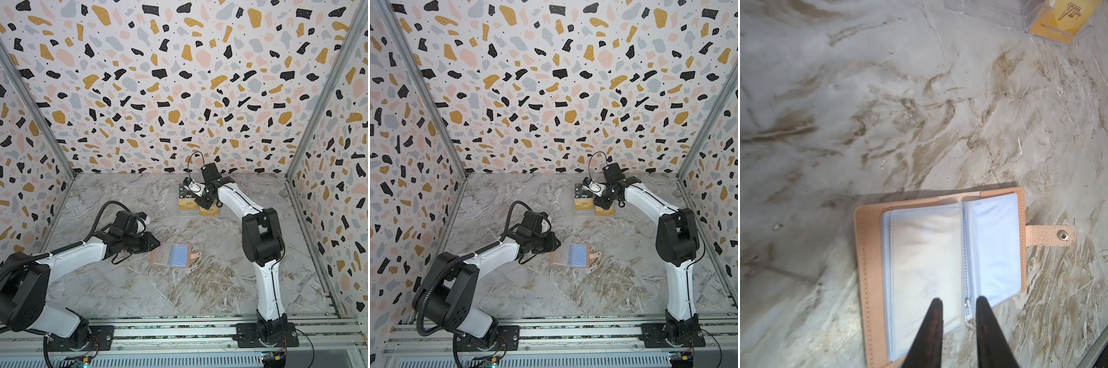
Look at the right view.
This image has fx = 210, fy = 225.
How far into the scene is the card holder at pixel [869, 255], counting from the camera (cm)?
about 13.6 cm
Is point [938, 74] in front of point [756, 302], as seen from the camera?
no
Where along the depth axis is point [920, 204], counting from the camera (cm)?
about 15.3 cm
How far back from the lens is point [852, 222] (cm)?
about 14.0 cm
